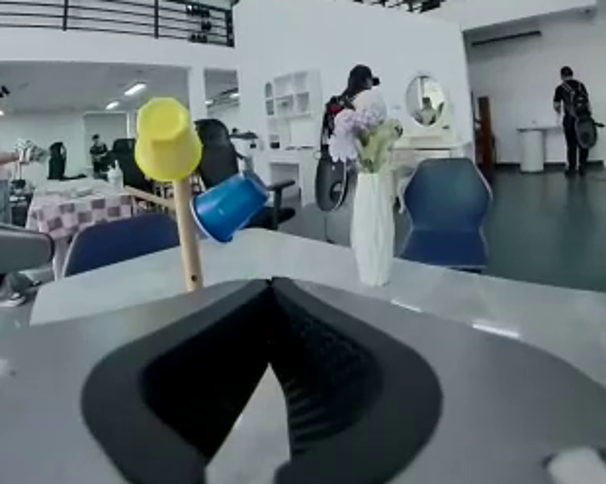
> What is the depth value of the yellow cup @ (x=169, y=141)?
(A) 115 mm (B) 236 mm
B
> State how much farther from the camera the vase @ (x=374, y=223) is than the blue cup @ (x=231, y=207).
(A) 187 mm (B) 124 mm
A
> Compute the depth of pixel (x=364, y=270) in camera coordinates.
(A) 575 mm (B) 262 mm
A
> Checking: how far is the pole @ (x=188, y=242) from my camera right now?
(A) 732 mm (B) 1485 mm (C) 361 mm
C
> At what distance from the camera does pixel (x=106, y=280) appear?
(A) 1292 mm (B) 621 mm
B
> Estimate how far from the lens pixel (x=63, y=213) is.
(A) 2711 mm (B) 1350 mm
B
